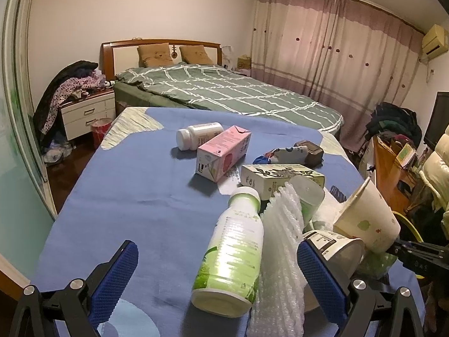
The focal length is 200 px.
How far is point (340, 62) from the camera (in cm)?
203.9
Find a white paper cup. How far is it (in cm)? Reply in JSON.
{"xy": [365, 217], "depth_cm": 17.1}
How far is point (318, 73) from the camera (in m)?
2.364
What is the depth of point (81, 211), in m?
0.227
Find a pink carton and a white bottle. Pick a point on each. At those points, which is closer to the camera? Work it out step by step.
Pink carton: pixel (222, 151), depth ≈ 28.8 cm
White bottle: pixel (224, 288), depth ≈ 13.0 cm
Depths: 13.0 < 28.8
Answer: white bottle
